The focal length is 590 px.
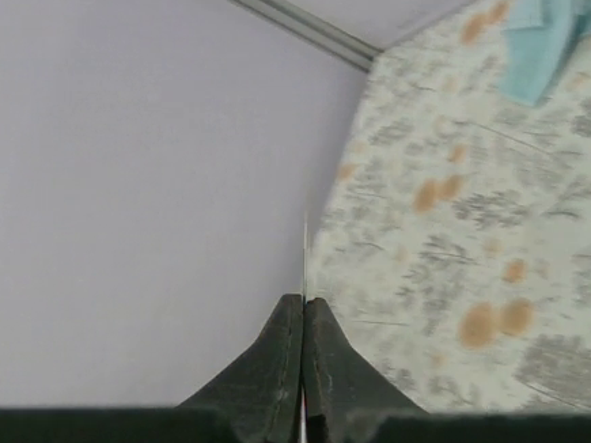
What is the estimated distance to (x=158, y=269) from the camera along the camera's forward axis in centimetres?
79.4

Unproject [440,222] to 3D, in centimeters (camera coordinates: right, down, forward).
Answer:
(14.3, 0.1, 57.6)

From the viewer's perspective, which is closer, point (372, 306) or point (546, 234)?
point (546, 234)

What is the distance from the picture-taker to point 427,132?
0.661 metres

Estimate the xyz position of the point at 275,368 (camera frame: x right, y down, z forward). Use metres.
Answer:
(-0.003, 0.024, 0.095)

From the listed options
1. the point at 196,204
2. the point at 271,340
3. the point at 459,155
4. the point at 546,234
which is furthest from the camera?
the point at 196,204

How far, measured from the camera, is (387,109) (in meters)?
0.777

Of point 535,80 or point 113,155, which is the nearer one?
point 535,80

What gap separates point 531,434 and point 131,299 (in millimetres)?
787

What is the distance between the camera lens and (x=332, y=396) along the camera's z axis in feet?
0.273

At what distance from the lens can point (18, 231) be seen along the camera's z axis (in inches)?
28.76

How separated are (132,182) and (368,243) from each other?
0.327m

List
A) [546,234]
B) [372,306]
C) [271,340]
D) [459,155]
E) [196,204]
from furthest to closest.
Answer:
[196,204]
[372,306]
[459,155]
[546,234]
[271,340]

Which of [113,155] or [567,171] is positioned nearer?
[567,171]

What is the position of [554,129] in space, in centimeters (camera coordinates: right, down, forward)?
(21.3, -7.5, 47.8)

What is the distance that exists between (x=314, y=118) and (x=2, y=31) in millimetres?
429

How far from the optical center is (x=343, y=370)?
0.308ft

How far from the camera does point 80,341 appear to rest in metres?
0.752

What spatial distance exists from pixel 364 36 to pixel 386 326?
1.574 ft

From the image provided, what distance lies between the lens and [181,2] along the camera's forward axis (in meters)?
0.823

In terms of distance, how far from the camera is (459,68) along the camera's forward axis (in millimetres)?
648

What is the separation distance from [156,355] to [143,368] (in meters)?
0.024

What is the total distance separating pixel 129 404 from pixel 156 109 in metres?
0.395
